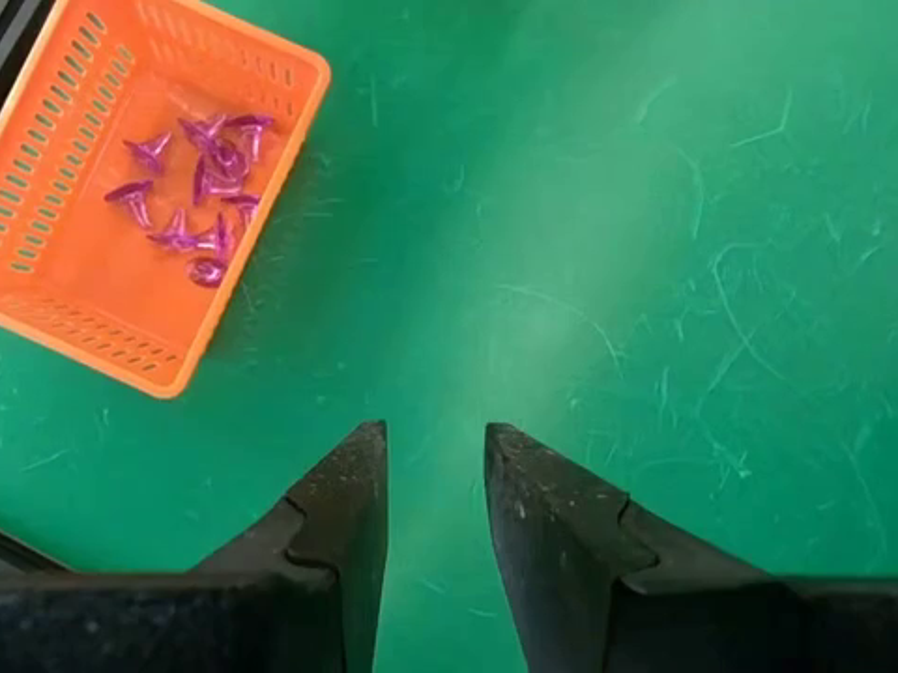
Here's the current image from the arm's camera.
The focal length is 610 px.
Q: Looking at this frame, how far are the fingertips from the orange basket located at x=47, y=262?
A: ~25.4 centimetres.
